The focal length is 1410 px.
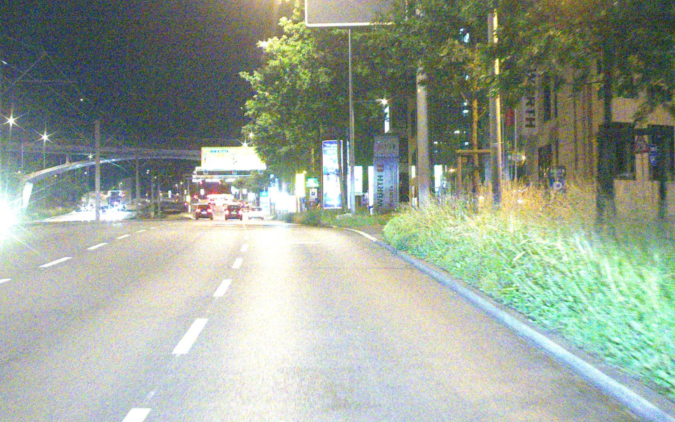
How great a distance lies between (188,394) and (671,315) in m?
3.53

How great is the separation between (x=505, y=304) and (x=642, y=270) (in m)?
4.46

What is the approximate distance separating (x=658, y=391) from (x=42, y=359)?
5.26 m

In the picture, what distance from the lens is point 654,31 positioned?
1617 cm

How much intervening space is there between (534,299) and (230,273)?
29.6ft

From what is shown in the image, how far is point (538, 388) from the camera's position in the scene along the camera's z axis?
10.4m

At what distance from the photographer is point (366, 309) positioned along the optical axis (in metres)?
16.7

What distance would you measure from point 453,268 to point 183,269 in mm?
4919

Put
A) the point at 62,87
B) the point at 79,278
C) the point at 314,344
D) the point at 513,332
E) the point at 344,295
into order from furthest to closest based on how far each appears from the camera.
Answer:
1. the point at 62,87
2. the point at 79,278
3. the point at 344,295
4. the point at 513,332
5. the point at 314,344

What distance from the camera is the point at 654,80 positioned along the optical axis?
53.5ft

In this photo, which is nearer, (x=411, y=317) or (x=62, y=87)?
(x=411, y=317)

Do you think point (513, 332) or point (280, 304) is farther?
point (280, 304)

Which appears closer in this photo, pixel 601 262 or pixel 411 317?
pixel 601 262

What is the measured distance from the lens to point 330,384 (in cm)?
1047

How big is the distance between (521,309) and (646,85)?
3681 millimetres

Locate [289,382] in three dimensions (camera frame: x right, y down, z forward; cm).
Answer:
(-36, 128, 1057)

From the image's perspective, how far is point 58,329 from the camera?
14153mm

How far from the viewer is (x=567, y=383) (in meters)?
10.7

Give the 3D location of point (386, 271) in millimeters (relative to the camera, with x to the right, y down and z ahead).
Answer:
(828, 1024, 24015)

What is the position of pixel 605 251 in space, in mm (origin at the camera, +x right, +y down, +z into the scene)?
(2538, 380, 13335)

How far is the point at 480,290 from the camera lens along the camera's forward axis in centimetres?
1804

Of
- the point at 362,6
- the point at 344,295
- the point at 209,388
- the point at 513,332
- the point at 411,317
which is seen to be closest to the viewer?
the point at 209,388

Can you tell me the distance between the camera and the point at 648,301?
1117 cm
